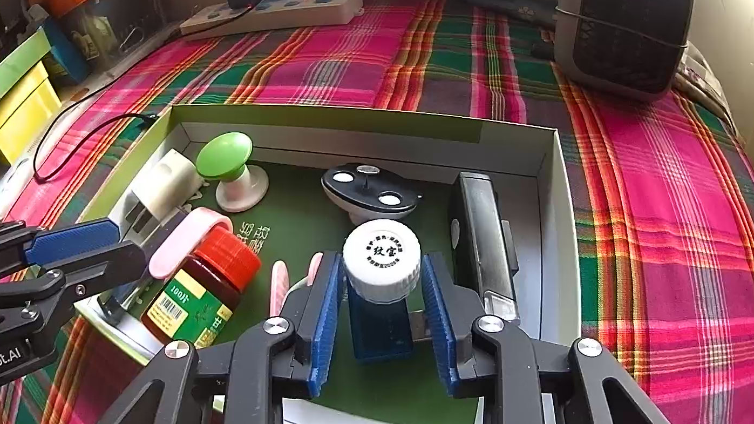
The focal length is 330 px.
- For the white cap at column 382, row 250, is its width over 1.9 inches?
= no
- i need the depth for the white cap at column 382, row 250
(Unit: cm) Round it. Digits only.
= 11
